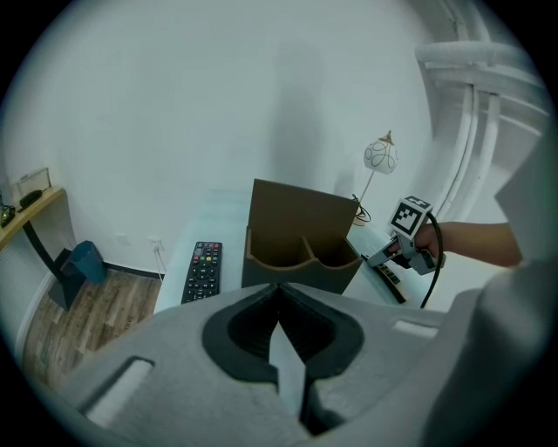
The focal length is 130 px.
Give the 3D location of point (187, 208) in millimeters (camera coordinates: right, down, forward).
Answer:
(-418, -65, 536)

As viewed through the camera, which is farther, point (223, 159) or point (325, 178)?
point (325, 178)

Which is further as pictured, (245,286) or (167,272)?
(167,272)

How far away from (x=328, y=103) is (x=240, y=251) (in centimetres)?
64.4

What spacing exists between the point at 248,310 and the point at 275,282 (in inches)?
3.18

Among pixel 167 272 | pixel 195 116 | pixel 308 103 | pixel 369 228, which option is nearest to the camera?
pixel 167 272

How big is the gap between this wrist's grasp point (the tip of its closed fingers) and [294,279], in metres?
0.045

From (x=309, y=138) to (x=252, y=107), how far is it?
25.9cm

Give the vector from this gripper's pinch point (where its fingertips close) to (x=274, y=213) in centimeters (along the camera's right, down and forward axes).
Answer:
(-1.3, -6.4, 5.3)

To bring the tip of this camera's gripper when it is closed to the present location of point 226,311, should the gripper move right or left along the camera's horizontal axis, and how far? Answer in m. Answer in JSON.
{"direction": "left", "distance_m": 0.037}

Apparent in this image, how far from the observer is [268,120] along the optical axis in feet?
1.383

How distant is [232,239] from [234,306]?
0.761 feet

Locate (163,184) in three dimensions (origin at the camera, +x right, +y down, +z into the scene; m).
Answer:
(-0.494, -0.161, 0.448)

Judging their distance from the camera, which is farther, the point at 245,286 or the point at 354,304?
the point at 245,286

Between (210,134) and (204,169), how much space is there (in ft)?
0.452

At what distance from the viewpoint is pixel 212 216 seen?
0.344 metres

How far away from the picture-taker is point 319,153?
537 mm

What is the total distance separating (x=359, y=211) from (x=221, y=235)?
2.038ft

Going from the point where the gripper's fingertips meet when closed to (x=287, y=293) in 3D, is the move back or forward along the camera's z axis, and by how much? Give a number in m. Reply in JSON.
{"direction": "back", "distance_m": 0.019}

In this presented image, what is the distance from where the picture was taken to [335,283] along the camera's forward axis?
0.565 feet

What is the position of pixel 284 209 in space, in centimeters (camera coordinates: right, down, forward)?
(0.8, -1.6, 16.3)

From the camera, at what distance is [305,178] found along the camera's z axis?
1.940 feet

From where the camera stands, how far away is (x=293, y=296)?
84mm

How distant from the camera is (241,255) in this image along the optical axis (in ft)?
0.830

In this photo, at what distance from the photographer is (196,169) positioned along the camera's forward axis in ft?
1.504

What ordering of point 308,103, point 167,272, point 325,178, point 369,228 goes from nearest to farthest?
point 167,272 < point 308,103 < point 369,228 < point 325,178

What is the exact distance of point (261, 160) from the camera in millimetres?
503
